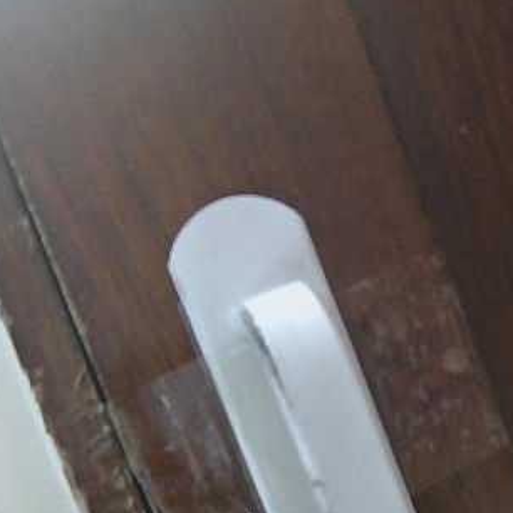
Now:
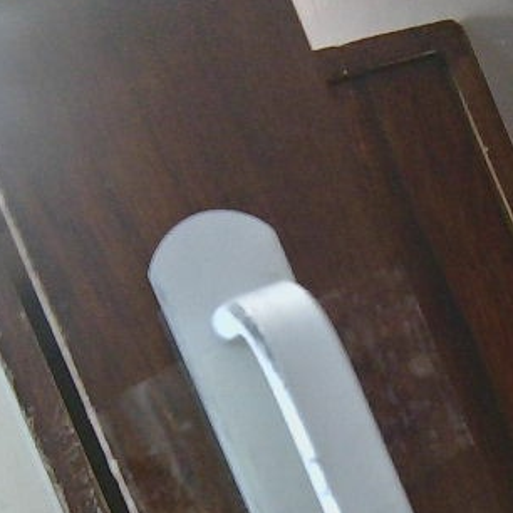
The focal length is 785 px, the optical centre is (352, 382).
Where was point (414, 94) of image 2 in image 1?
out of view
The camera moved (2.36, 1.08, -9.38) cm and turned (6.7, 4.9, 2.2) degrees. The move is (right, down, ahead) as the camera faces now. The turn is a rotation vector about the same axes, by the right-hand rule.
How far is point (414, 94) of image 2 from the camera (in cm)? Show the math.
Match in image 1: out of view, so can't triangulate
Depth ≈ 29.9 cm
